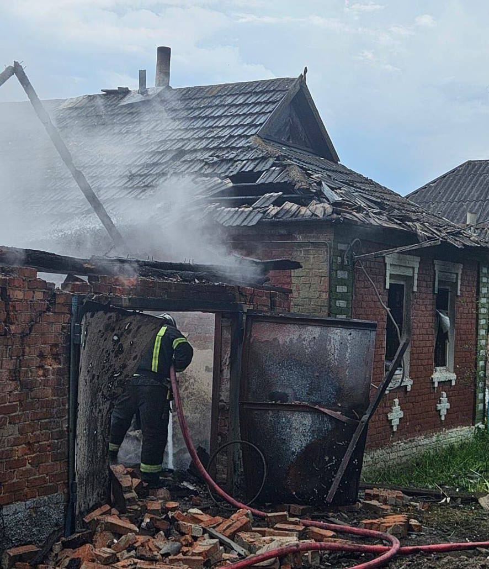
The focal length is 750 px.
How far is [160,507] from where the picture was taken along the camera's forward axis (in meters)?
6.32

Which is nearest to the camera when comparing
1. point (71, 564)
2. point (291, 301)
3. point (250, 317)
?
point (71, 564)

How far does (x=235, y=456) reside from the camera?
25.1 feet

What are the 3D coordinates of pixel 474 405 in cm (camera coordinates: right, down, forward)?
(411, 216, 1334)

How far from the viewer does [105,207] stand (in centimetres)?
1105

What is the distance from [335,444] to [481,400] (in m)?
7.28

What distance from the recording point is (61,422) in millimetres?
5895

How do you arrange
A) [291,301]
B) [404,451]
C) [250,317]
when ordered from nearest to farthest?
[250,317]
[291,301]
[404,451]

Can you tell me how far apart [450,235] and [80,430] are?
7.06 metres

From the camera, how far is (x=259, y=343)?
24.2 ft

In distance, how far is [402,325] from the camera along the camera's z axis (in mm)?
11172

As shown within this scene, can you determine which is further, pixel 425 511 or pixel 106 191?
pixel 106 191

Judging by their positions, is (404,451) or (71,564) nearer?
(71,564)

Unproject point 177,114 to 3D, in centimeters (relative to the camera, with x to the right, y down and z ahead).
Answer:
(-124, -317, 1388)

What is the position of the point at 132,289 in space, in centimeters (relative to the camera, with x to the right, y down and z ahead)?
(-99, 5, 662)

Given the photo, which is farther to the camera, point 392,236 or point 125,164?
point 125,164

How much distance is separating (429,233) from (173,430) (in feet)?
14.6

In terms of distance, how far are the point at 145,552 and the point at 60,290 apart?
2.11 meters

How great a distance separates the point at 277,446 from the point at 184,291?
5.70 ft

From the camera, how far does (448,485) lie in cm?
970

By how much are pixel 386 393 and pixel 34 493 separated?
20.1 feet

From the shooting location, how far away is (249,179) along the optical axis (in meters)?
10.6

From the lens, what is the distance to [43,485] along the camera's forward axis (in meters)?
5.73
